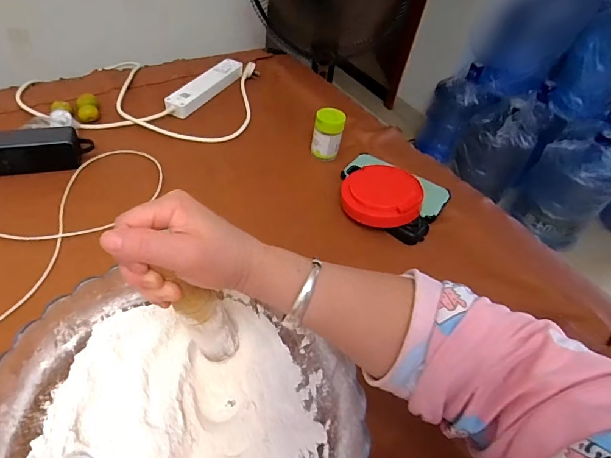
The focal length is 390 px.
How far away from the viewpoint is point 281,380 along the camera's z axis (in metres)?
0.377

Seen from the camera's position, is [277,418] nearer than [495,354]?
No

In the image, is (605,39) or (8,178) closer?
(8,178)

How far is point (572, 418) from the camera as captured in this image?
241 mm

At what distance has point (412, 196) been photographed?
0.578m

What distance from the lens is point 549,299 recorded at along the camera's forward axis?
547mm

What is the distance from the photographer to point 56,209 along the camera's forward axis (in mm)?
539

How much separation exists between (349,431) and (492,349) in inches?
5.15

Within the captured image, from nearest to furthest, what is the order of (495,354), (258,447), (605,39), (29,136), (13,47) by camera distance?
(495,354) → (258,447) → (29,136) → (13,47) → (605,39)

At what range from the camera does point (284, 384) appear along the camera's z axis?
1.231 ft

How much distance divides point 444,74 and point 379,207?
1.519m

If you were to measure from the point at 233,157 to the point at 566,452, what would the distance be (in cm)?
54.5

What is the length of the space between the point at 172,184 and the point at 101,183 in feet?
0.357

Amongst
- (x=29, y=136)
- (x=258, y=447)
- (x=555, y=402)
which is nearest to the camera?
(x=555, y=402)

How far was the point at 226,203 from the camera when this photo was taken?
0.610 meters

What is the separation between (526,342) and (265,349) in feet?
0.722

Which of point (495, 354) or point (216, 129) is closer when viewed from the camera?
point (495, 354)

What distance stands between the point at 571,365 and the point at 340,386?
0.170 metres

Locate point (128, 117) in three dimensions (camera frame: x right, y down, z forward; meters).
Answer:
(-0.329, -0.207, 0.682)

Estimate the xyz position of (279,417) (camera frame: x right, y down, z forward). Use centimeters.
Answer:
(-2.5, 16.6, 36.3)

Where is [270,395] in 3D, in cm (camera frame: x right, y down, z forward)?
(-3.4, 15.1, 37.2)

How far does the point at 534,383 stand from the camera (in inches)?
10.19

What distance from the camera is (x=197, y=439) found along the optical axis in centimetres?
35.0
